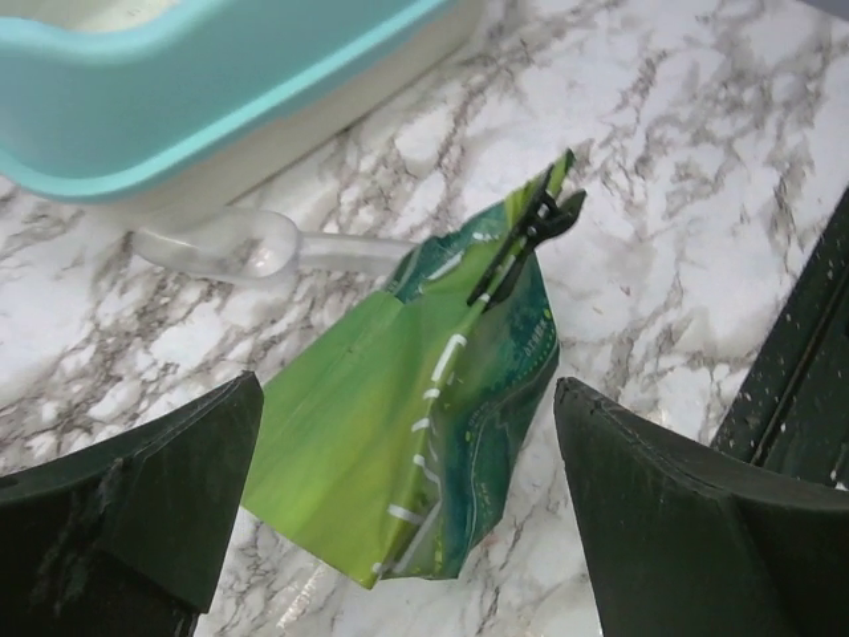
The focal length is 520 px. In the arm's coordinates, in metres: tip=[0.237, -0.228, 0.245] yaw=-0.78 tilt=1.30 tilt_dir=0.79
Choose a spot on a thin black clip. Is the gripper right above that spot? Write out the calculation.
Thin black clip: pixel (544, 219)
Going straight down, the gripper lands at: (410, 426)
Offset right in the image ≈ 0.058 m
Offset up in the image ≈ 0.094 m
Image right, in the arm's axes = (cos(yaw), sin(yaw)) = (cos(-0.78), sin(-0.78)) = (0.711, -0.703)
Image up, in the arm's axes = (-sin(yaw), cos(yaw)) = (0.703, 0.711)
Move = offset right × image right + offset up × image up = 0.058 × (0.711, -0.703) + 0.094 × (0.703, 0.711) = (0.107, 0.026) m
Target = tip + move = (0.237, -0.228) + (0.107, 0.026) = (0.344, -0.202) m
Length of the move = √(0.107² + 0.026²) = 0.110 m
Lined up (within 0.02 m)? 0.110 ≥ 0.02, so no
